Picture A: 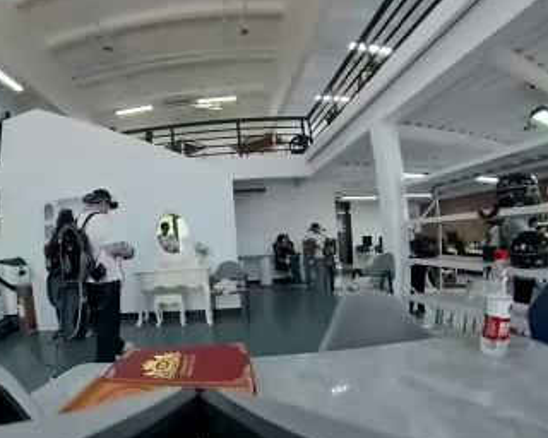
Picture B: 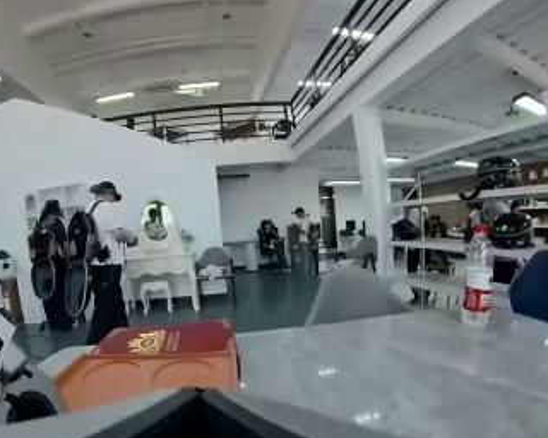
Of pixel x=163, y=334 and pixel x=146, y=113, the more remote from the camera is pixel x=146, y=113.
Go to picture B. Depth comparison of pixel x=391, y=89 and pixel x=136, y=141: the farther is pixel x=136, y=141.
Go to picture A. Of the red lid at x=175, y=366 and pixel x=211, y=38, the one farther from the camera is pixel x=211, y=38.
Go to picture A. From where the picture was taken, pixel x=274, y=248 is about 5.6m away.
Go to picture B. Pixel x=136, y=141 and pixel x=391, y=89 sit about 3.2m from each other.
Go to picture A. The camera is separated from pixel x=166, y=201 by 3.4m.
